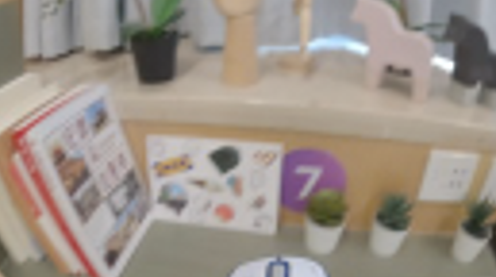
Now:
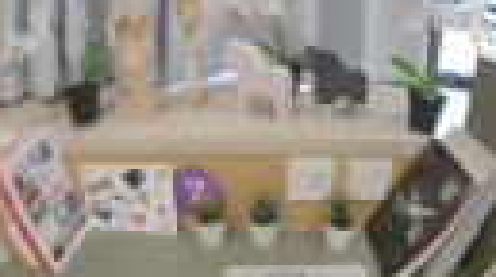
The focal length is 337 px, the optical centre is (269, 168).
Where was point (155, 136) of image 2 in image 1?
[264, 105]
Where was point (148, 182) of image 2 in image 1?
[244, 166]
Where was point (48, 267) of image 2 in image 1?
[95, 274]
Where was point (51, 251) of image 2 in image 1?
[103, 255]
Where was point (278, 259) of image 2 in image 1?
[403, 273]
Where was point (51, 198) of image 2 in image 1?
[105, 181]
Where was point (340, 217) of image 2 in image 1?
[477, 223]
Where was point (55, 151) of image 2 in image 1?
[114, 117]
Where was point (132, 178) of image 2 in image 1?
[223, 159]
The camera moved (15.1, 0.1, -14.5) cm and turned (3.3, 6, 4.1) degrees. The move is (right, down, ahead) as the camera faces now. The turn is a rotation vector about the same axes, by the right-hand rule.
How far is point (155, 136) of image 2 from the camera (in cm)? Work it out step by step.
In image 1: (264, 105)
Lens distortion: too large to triangulate
Depth by eye ≈ 60.0 cm
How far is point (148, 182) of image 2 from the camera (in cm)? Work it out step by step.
In image 1: (244, 166)
Lens distortion: too large to triangulate
Depth by eye ≈ 63.6 cm
